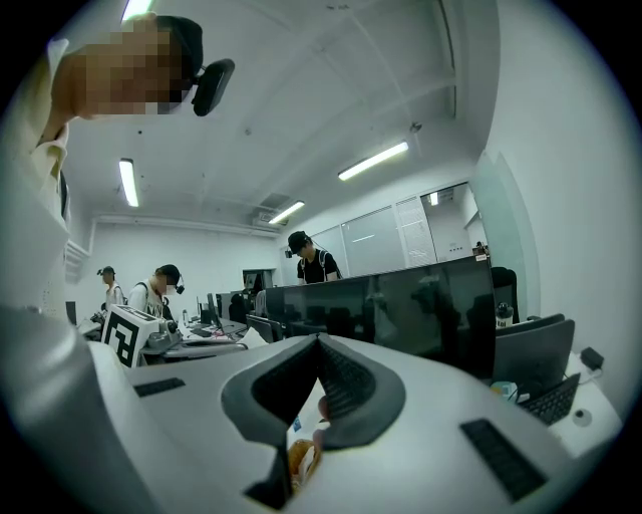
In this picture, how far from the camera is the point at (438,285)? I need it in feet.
0.9
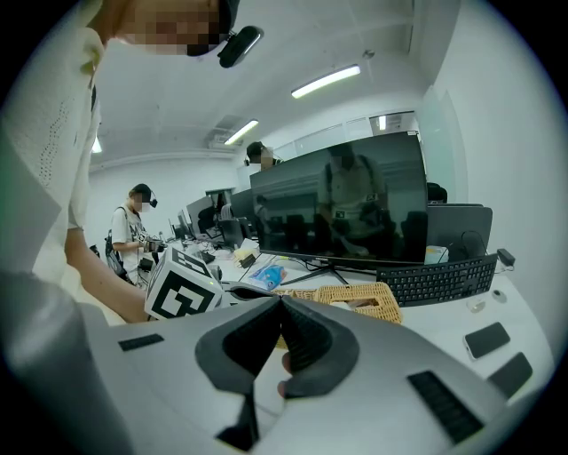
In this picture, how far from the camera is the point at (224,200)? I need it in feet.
14.0
